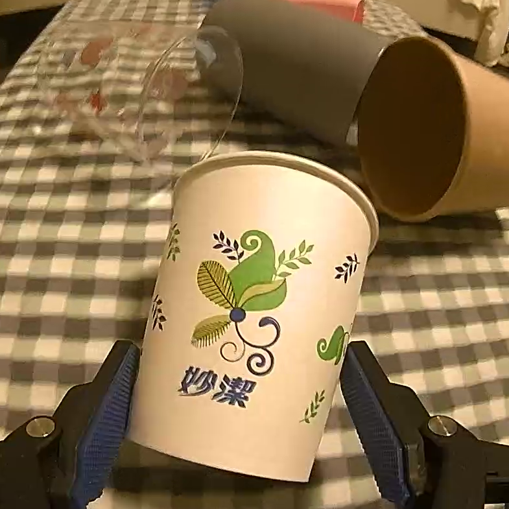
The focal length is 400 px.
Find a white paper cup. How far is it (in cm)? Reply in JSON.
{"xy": [270, 238], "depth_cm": 10.0}
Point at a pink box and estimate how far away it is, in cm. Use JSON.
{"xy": [342, 4], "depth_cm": 23.1}
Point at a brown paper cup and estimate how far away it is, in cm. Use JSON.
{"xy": [450, 138], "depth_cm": 17.2}
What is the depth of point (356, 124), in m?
0.215
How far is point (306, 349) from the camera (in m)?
0.094
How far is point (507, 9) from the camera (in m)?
1.039
